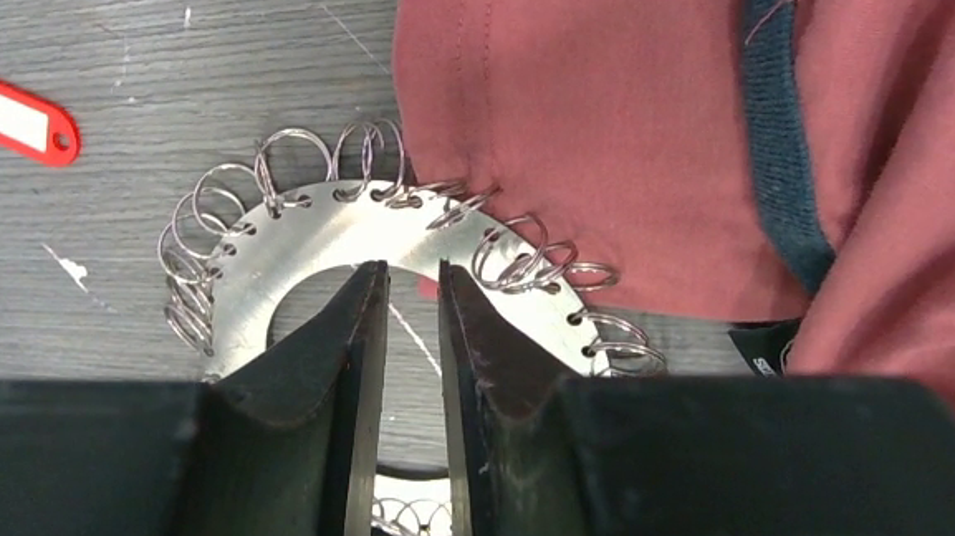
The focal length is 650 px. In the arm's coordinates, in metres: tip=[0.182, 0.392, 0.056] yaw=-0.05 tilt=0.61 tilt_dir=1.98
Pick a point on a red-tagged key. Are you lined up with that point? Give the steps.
Red-tagged key: pixel (5, 114)
Going straight down, the gripper lands at: (447, 229)
Gap right in the image ≈ -0.156 m
Gap up in the image ≈ 0.022 m
Image right, in the arm's axes = (cos(yaw), sin(yaw)) = (cos(-0.05), sin(-0.05)) = (0.999, -0.050)
Image up, in the arm's axes = (-sin(yaw), cos(yaw)) = (0.050, 0.999)
Move = gap right × image right + gap up × image up = -0.156 × (0.999, -0.050) + 0.022 × (0.050, 0.999) = (-0.155, 0.030) m
Target = tip + move = (0.182, 0.392) + (-0.155, 0.030) = (0.027, 0.422) m
Length of the move = √((-0.155)² + 0.030²) = 0.158 m
Lined up (within 0.02 m)? 0.158 ≥ 0.02, so no
